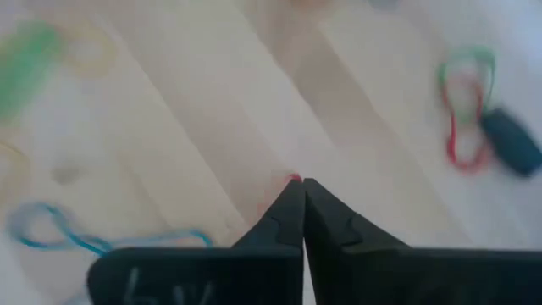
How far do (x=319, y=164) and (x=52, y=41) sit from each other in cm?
23.1

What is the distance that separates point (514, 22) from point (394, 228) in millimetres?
241

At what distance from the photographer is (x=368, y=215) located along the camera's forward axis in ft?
0.720

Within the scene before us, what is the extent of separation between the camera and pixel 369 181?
0.225 m

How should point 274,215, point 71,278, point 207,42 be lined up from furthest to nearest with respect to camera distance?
1. point 207,42
2. point 71,278
3. point 274,215

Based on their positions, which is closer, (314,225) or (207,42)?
(314,225)

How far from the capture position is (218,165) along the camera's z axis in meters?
0.212

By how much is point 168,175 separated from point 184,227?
0.040m

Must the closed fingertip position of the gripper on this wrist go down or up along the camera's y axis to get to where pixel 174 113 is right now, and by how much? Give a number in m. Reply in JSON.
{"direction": "up", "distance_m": 0.049}

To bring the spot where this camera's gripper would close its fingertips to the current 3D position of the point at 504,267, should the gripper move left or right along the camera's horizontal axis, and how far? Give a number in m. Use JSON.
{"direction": "right", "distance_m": 0.019}

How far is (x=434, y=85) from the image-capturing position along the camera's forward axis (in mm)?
247

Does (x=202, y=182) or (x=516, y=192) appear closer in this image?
(x=202, y=182)

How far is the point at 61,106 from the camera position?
0.206 m

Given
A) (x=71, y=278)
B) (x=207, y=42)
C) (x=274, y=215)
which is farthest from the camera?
(x=207, y=42)

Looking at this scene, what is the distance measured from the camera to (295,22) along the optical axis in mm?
242

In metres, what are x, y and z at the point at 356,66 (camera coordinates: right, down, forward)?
(0.075, -0.076, 0.241)

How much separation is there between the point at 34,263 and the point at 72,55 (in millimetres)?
154

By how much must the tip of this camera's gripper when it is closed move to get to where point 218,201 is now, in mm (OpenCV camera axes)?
(-50, 18, 99)

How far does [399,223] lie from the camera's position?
0.726ft

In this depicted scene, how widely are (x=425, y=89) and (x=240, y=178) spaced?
0.182 m

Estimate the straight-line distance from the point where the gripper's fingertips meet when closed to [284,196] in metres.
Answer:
0.023

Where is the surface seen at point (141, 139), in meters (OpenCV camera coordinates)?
(-0.098, -0.010, 0.209)

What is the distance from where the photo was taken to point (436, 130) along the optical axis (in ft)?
0.787

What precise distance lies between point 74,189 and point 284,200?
184 mm

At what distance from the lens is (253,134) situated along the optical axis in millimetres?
220

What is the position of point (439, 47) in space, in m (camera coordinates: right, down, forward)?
(0.158, -0.099, 0.255)

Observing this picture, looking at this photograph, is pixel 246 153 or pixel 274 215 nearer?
pixel 274 215
